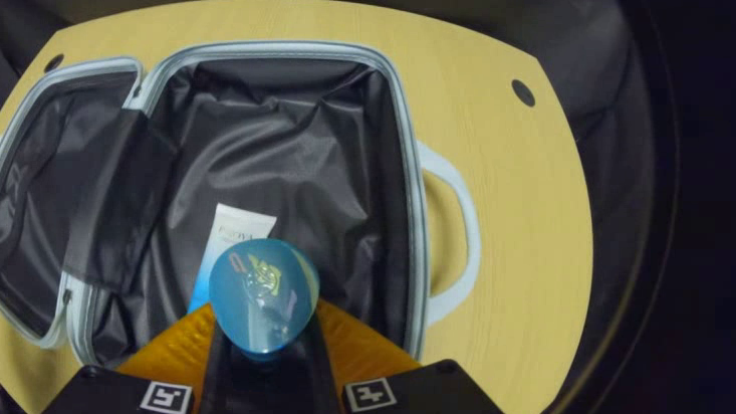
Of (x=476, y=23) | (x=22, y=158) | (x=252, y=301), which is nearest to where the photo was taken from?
(x=252, y=301)

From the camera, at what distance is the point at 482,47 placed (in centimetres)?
44.3

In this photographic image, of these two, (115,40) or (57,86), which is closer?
(57,86)

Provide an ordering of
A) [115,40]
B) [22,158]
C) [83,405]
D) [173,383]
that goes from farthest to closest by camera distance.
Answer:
[115,40] > [22,158] > [173,383] > [83,405]

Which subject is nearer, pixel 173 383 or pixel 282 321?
pixel 173 383

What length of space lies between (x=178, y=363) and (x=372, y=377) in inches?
2.49

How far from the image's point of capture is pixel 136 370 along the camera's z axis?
7.3 cm

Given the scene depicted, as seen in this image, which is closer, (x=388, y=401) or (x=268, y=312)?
(x=388, y=401)

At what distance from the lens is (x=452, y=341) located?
11.12 inches

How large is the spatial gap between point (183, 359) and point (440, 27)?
54.7cm

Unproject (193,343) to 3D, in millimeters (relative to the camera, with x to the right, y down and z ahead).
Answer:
(-58, 58, 98)

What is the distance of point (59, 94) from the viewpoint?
25.1 cm

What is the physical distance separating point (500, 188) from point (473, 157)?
0.162ft

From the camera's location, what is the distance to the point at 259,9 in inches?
15.84

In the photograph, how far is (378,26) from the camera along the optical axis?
42.2 cm

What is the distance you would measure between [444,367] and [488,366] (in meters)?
0.251

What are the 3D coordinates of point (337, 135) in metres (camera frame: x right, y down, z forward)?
(-0.026, -0.076, 0.300)

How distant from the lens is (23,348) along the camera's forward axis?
0.176 meters

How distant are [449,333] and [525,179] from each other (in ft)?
0.690

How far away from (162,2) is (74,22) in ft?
0.539

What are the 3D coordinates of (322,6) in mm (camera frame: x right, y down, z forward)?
(-44, -351, 428)

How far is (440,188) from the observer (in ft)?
1.106

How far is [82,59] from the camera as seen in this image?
0.303 metres
